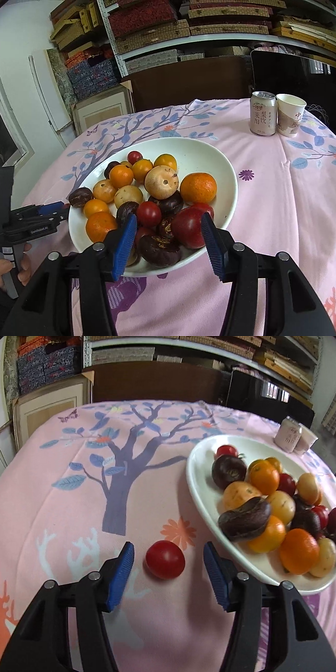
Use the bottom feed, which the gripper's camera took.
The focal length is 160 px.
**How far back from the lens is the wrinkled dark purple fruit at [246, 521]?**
0.096 m

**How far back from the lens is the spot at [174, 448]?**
0.237 m

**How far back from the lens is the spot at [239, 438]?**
0.231 m

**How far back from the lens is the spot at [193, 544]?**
0.140 m

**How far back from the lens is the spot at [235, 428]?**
0.340 m

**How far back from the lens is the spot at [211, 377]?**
0.765 m

